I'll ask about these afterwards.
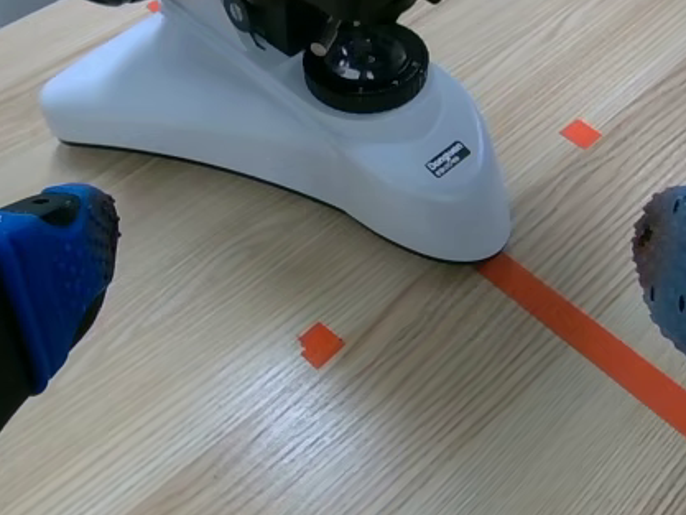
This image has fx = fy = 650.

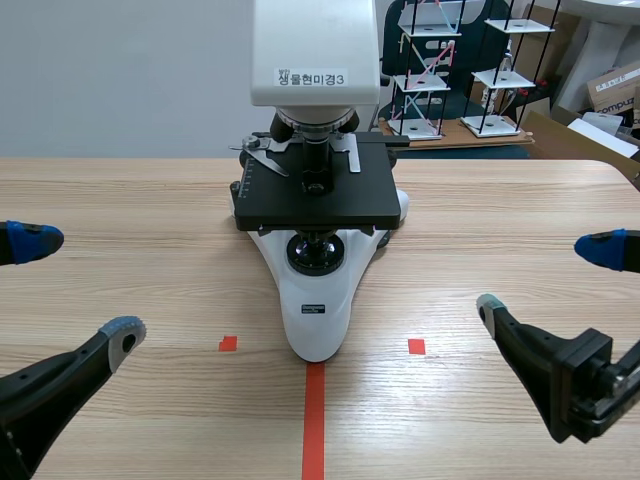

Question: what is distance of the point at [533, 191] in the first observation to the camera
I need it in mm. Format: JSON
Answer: {"estimate_mm": 381}

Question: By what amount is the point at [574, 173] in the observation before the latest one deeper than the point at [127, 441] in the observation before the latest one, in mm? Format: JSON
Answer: {"estimate_mm": 80}

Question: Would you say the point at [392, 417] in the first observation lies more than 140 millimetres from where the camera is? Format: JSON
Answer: {"estimate": true}

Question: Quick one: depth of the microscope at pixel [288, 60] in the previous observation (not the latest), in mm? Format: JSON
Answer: {"estimate_mm": 341}

